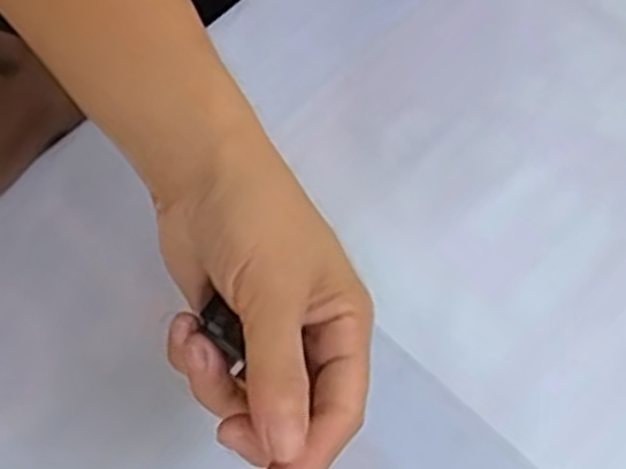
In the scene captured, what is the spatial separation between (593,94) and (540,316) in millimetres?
154

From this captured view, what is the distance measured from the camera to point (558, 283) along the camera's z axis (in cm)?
42.5

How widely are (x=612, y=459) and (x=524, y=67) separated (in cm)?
25.0

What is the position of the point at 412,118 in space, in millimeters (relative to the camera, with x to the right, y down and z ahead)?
(60, -69, 477)

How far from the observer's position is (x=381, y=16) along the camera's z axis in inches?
20.21

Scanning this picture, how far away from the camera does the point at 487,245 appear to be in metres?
0.438

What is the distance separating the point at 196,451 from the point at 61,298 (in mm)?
110

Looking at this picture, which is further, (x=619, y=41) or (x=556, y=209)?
(x=619, y=41)

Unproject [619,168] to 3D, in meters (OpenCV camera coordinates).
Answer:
(0.180, -0.039, 0.454)

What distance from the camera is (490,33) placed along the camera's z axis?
51.3 centimetres

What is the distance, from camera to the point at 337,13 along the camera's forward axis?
0.508m

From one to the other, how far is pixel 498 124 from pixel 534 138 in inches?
0.90

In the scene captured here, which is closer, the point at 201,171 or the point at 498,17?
the point at 201,171

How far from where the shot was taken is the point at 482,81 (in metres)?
0.493

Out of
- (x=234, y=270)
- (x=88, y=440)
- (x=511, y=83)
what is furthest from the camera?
(x=511, y=83)

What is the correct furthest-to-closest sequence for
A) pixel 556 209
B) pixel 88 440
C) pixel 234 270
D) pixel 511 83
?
pixel 511 83
pixel 556 209
pixel 88 440
pixel 234 270

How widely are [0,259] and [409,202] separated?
223 mm

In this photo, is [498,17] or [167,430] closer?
[167,430]

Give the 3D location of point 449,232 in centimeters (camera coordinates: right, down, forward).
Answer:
(7.7, -0.1, 44.2)

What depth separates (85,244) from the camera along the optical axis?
447mm

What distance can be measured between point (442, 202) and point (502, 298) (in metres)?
0.067

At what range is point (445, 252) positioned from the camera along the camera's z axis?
438 mm

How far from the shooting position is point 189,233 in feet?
0.940
